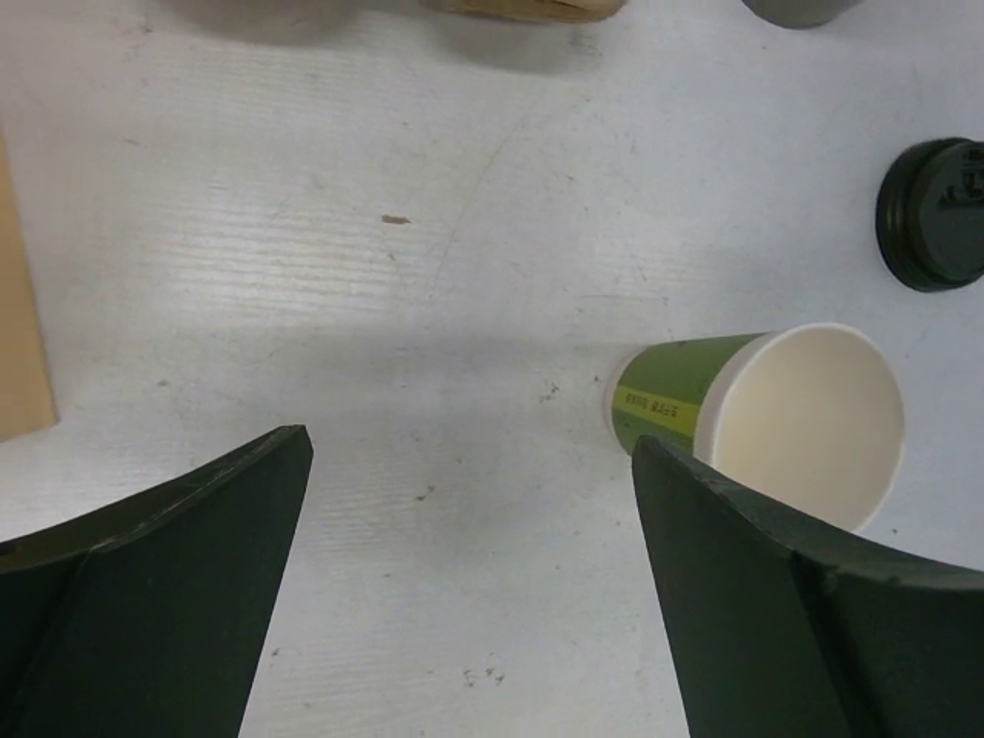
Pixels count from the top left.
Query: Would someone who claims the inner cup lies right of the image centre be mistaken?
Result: no
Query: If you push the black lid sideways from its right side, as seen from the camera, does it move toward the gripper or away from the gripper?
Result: toward the gripper
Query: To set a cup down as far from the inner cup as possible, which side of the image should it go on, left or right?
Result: left
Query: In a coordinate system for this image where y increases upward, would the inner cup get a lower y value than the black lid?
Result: yes
